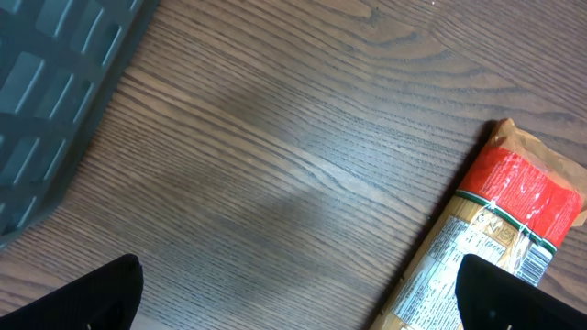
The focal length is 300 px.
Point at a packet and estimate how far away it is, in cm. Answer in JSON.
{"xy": [516, 205], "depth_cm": 20.4}
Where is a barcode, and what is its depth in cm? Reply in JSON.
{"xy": [538, 257], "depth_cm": 20.8}
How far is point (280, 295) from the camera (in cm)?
22.3
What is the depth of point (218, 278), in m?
0.220
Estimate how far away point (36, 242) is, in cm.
21.1
